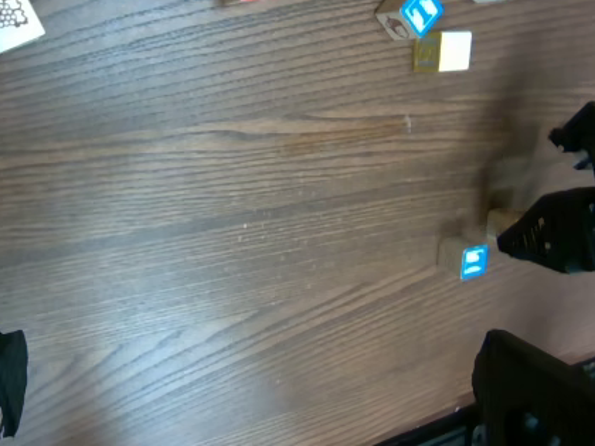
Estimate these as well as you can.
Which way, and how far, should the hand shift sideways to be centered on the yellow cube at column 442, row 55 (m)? 0.167 meters right.
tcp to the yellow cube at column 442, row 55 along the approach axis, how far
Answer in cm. About 29.9 centimeters.
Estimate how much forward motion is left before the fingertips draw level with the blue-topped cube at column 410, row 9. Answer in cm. About 29.3 centimeters.
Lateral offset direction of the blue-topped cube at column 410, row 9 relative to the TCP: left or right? Right.
